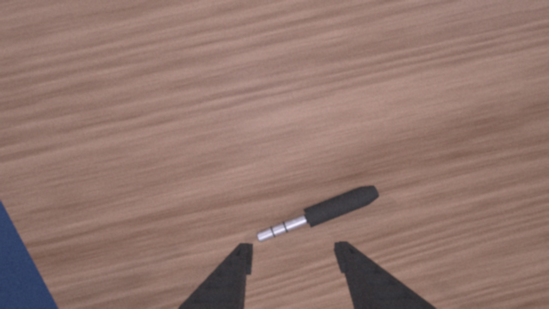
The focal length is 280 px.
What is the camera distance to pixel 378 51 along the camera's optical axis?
0.471ft

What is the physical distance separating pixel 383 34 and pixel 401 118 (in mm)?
45

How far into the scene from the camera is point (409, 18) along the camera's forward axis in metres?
0.141

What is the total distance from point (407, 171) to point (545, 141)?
3.34 inches

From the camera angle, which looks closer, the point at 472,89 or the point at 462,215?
the point at 472,89

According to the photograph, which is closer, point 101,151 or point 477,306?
point 101,151

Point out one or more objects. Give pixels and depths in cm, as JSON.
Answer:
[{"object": "plug", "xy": [323, 211], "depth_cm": 15.3}]

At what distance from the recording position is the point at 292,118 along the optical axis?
0.489ft

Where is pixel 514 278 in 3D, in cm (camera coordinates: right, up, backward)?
(16.3, -8.4, -19.0)

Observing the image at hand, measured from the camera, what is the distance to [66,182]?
14.8 cm

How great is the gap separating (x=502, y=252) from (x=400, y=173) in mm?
95

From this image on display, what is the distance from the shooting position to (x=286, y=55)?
0.140 meters

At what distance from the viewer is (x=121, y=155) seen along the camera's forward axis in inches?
5.77

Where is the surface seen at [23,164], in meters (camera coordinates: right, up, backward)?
(-0.129, -0.005, -0.144)

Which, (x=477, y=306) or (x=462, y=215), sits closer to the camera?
(x=462, y=215)

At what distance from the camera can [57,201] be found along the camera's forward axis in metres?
0.150

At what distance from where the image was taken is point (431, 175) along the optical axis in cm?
16.5
